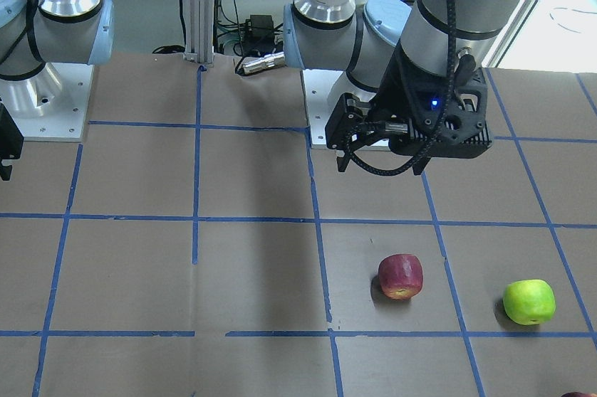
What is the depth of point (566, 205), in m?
1.03
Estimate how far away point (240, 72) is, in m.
1.17
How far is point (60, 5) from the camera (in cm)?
86.5
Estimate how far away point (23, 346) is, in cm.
82.9
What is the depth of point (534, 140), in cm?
112.0
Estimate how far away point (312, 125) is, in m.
1.09
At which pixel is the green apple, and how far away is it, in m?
(526, 302), 0.840 m
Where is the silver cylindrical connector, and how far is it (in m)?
(267, 61), 1.175 m
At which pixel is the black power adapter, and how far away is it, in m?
(258, 40), 2.224 m
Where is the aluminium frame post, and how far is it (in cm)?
(198, 43), 114.9 cm
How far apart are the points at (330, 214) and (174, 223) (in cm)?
31.2
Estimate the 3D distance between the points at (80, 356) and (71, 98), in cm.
59.4
